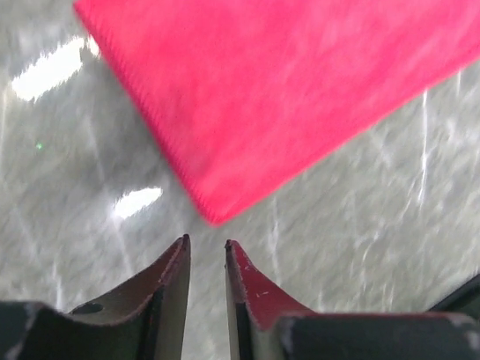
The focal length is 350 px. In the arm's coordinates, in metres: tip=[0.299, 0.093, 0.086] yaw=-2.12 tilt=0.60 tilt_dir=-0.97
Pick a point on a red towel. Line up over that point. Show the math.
Red towel: pixel (249, 84)
Going straight down, the gripper lands at: (180, 193)
Gap right in the picture: about 0.043 m
Gap up in the picture: about 0.067 m
Picture right, in the arm's axes = (cos(yaw), sin(yaw)) = (cos(-2.12), sin(-2.12)) = (-0.522, -0.853)
Picture up, in the arm's axes = (-sin(yaw), cos(yaw)) = (0.853, -0.522)
Move = gap right * picture right + gap up * picture up = 0.043 * (-0.522, -0.853) + 0.067 * (0.853, -0.522) = (0.035, -0.072) m
Target = tip + move = (0.299, 0.093) + (0.035, -0.072) = (0.334, 0.021) m
Length of the move = sqrt(0.035^2 + (-0.072)^2) = 0.080 m
Lined up to begin with (within 0.02 m)? 0.080 >= 0.02, so no
